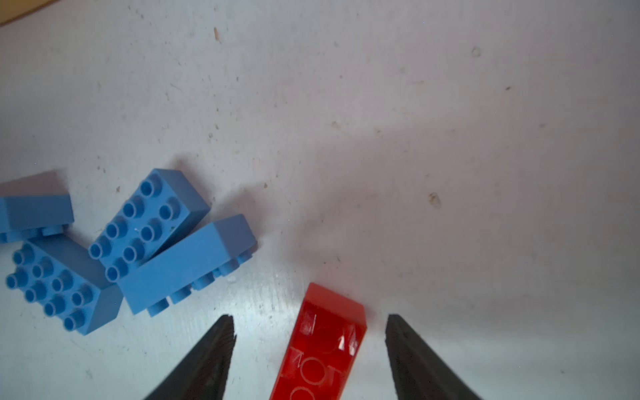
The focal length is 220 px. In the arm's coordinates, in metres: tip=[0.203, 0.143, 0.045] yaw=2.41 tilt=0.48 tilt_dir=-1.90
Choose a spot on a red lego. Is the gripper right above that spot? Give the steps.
Red lego: pixel (325, 346)
Going straight down, the gripper lands at: (310, 309)
Error right in the picture: about 0.007 m
Error up in the picture: about -0.017 m
Picture right, in the arm's axes = (cos(yaw), sin(yaw)) = (cos(2.41), sin(2.41)) = (-0.744, 0.668)
Picture up, in the arm's axes = (-sin(yaw), cos(yaw)) = (-0.668, -0.744)
Move = error right * picture right + error up * picture up = 0.007 * (-0.744, 0.668) + (-0.017) * (-0.668, -0.744) = (0.006, 0.017) m
Goal = tip + move = (0.203, 0.143) + (0.006, 0.017) = (0.209, 0.160) m
Length of the move = sqrt(0.006^2 + 0.017^2) = 0.018 m
Lined up (within 0.02 m)? 0.018 < 0.02, so yes
